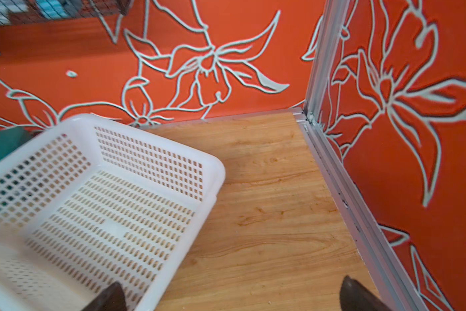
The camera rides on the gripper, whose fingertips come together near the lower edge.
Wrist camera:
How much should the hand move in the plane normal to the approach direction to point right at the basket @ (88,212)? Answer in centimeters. left by 27.0, then down by 16.7
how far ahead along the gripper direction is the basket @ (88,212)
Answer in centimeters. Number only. 26.8
